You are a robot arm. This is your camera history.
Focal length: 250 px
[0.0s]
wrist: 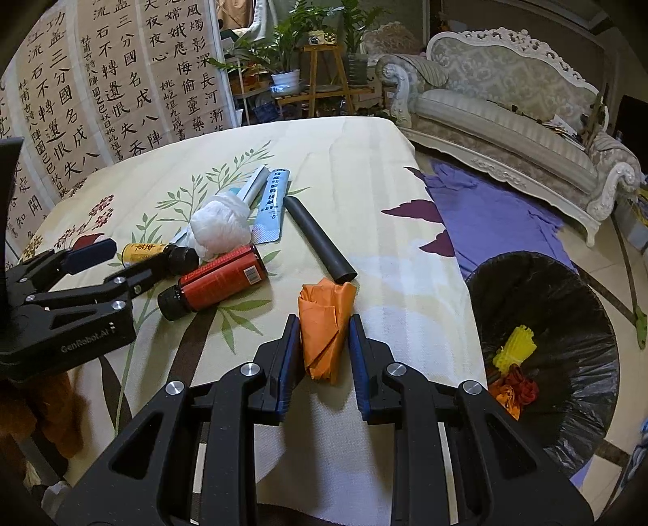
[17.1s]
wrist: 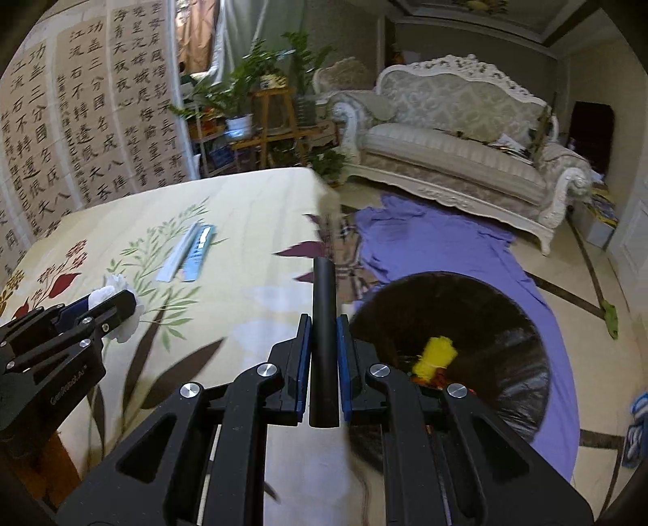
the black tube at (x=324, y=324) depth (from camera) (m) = 0.114
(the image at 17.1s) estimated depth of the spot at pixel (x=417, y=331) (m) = 0.367
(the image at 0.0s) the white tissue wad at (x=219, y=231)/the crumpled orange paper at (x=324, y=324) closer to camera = crumpled orange paper
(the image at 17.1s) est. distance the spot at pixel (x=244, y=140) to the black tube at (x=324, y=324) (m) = 1.412
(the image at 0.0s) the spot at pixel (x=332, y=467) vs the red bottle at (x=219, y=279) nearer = spot at pixel (x=332, y=467)
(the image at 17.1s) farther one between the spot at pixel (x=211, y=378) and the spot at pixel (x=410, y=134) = spot at pixel (x=410, y=134)
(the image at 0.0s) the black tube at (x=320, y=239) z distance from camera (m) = 0.163
